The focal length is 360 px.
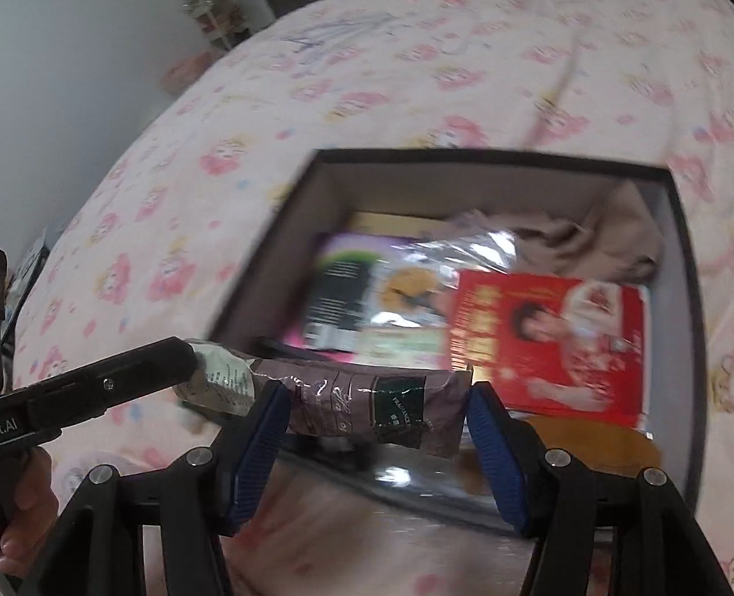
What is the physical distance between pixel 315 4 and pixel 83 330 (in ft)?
4.149

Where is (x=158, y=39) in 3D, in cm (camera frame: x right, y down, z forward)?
(-134.4, -163.5, 154.8)

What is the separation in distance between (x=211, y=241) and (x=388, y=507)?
38.2 centimetres

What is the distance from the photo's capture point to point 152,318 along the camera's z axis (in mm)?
409

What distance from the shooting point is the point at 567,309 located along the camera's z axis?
0.205 metres

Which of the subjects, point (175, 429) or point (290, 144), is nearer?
point (175, 429)

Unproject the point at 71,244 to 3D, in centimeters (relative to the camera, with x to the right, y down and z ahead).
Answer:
(-73.5, -13.0, 65.9)

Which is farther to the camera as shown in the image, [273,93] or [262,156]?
[273,93]

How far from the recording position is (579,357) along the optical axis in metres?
0.190

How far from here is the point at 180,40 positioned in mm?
1674

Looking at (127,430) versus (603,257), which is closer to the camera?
(603,257)

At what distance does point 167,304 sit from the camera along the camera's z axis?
1.350 ft

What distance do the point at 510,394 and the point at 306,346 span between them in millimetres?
149

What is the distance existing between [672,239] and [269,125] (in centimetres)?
58.6

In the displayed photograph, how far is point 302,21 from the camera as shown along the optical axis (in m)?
0.923

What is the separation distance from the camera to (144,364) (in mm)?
125

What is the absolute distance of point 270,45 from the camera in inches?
34.55
